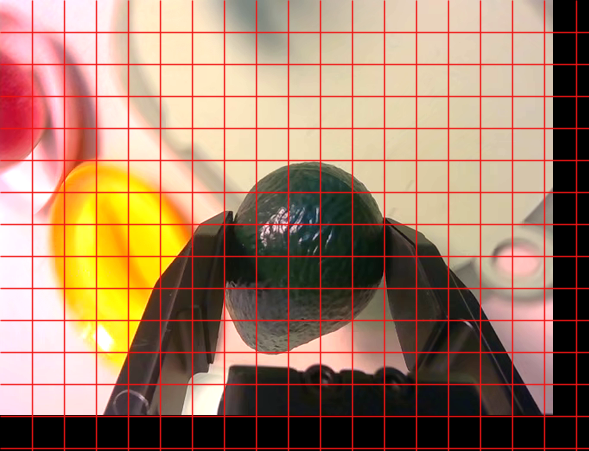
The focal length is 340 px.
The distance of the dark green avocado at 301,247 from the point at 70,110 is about 30.0 centimeters.
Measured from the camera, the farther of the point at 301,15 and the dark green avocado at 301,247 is the point at 301,15.
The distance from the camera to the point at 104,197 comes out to 30.7 centimeters.
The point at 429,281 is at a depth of 8.9 centimeters.
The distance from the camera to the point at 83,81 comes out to 31.6 centimeters.
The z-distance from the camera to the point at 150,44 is 26.6 centimeters.
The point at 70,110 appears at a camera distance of 30.9 centimeters.
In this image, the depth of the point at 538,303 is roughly 16.4 centimeters.
